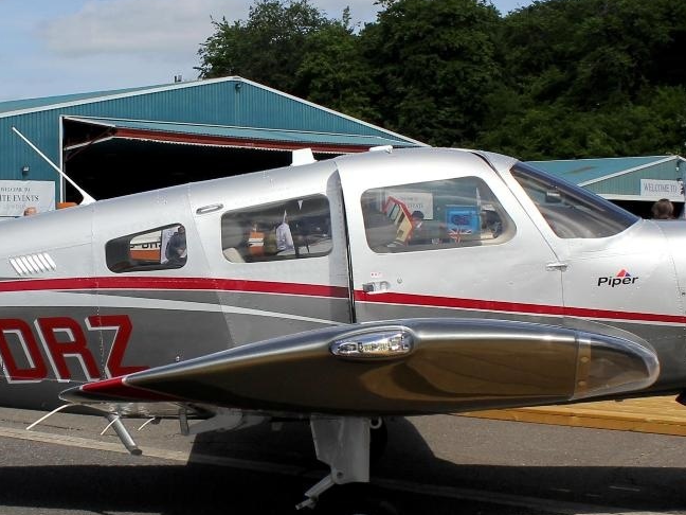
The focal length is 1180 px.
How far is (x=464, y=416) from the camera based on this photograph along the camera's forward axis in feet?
34.6

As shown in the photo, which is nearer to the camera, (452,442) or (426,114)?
(452,442)

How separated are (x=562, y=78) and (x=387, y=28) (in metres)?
9.97

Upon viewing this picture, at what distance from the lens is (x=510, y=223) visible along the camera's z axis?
6.52 metres

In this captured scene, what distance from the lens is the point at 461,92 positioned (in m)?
63.1

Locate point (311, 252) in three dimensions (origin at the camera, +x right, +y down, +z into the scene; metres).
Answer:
(-0.18, -0.02, 6.51)

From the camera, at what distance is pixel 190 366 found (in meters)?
4.08

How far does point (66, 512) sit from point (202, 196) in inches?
81.0

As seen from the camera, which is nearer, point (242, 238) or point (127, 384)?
point (127, 384)

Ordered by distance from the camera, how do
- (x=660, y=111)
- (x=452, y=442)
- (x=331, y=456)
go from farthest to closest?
1. (x=660, y=111)
2. (x=452, y=442)
3. (x=331, y=456)

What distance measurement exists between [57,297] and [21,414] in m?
4.02

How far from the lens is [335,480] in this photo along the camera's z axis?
5.91 metres

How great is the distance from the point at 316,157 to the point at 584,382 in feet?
12.1

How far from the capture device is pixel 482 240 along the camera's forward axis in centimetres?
650

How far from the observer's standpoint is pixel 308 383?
4.28 metres

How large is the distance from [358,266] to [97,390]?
2200 mm

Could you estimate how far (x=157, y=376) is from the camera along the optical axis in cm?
410

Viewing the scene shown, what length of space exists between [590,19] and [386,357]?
67.4 meters

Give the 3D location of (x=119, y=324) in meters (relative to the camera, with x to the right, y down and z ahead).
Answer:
(-1.27, 0.38, 6.62)

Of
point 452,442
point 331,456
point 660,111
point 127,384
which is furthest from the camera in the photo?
point 660,111

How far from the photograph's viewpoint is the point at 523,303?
6413mm

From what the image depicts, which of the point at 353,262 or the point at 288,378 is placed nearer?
the point at 288,378

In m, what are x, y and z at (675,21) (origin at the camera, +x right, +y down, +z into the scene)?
(17.74, -12.70, 68.87)
